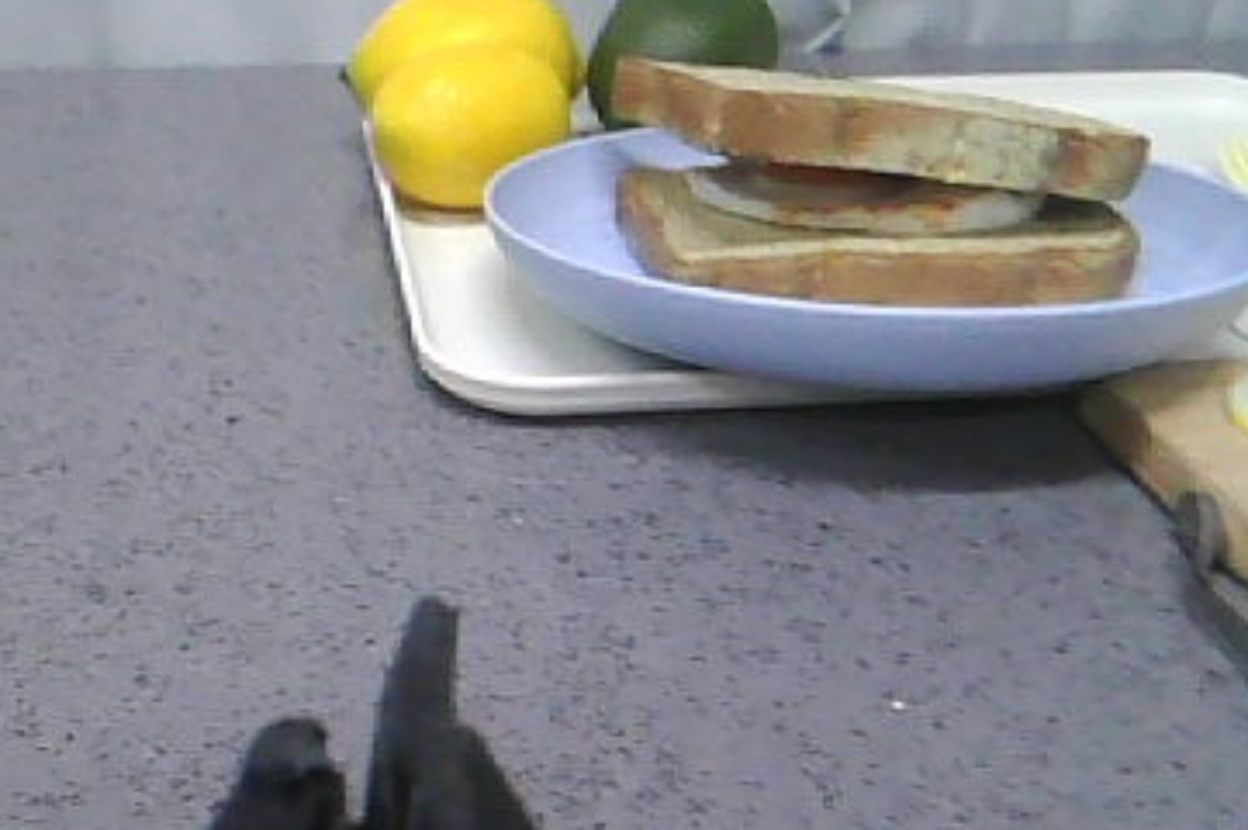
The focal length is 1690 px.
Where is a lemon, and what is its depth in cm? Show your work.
Location: (458, 112)
Endpoints: (387, 177), (539, 57)
Size in the image = √((539 - 387)² + (177 - 57)²) = 194 px
Real size ≈ 6.8 cm
Distance = focal length · real size / size in the image = 1690 · 6.8 / 194 = 59.2 cm
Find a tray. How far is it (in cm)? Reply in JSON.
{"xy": [489, 337], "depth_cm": 51.2}
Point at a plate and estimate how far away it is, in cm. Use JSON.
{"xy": [1239, 240], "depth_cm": 48.0}
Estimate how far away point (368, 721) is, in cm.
35.2
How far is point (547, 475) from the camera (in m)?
0.441
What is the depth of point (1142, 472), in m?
0.433
